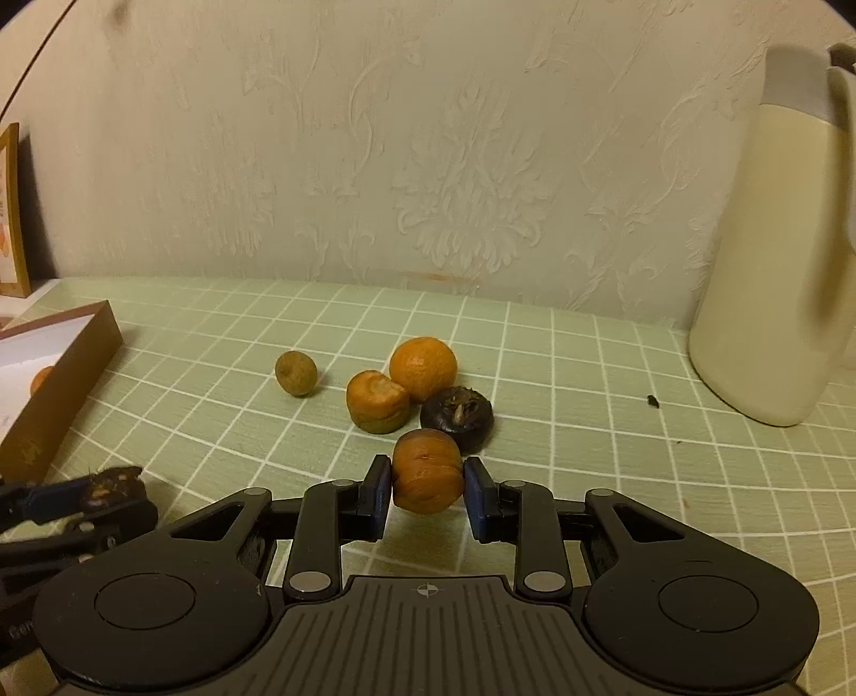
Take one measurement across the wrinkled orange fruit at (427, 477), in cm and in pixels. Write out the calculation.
True size ≈ 3.1 cm
Opposite edges: (426, 428), (428, 514)
Apparent size = √((428 - 426)² + (514 - 428)²) = 86 px
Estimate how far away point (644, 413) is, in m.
0.232
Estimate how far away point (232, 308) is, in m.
0.343
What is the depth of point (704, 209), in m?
0.266
